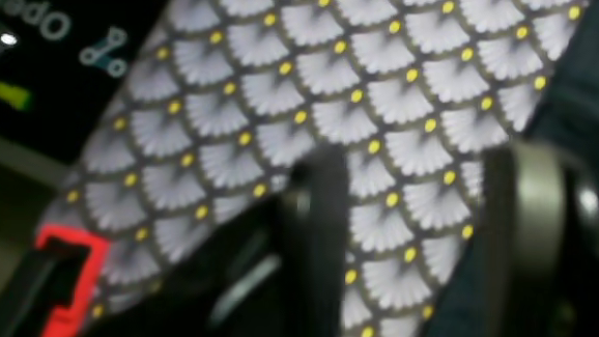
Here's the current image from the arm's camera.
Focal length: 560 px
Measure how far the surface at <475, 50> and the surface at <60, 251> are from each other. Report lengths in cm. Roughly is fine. Around 21 centimetres
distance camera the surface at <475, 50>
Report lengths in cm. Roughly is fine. Around 27 centimetres
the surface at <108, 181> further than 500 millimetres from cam No
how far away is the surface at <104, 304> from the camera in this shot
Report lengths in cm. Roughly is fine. Around 28 centimetres
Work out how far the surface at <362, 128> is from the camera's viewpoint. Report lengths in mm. Around 271 millimetres
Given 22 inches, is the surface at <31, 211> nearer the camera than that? No
